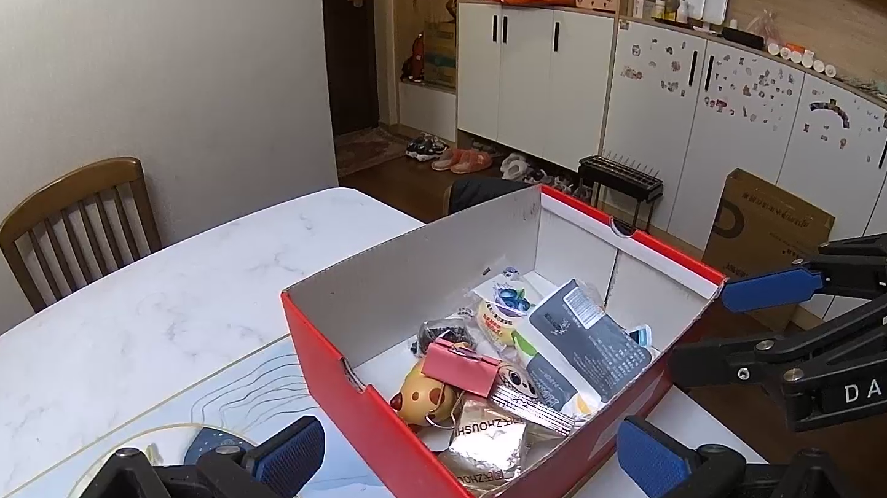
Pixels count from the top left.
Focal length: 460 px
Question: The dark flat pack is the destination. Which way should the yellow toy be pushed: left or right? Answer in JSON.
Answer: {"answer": "right"}

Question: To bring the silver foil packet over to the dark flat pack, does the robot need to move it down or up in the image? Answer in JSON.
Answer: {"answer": "up"}

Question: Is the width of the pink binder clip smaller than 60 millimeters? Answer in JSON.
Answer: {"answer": true}

